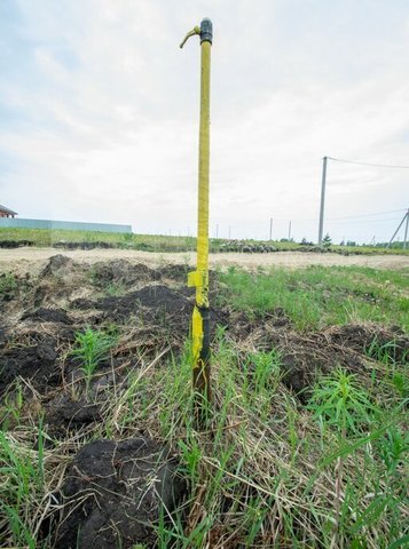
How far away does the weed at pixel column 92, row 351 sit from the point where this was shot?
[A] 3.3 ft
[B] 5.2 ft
[B] 5.2 ft

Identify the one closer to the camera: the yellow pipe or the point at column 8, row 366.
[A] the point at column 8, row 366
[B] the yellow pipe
[B] the yellow pipe

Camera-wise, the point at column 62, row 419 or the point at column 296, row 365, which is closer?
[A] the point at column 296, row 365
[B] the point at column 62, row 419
[B] the point at column 62, row 419

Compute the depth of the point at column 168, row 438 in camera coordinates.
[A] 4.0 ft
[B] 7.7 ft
[A] 4.0 ft

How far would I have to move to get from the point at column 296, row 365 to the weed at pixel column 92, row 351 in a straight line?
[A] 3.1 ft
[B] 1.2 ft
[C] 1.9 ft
[A] 3.1 ft

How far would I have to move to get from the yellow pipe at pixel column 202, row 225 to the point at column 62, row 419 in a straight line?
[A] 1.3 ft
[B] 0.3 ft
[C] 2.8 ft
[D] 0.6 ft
[C] 2.8 ft

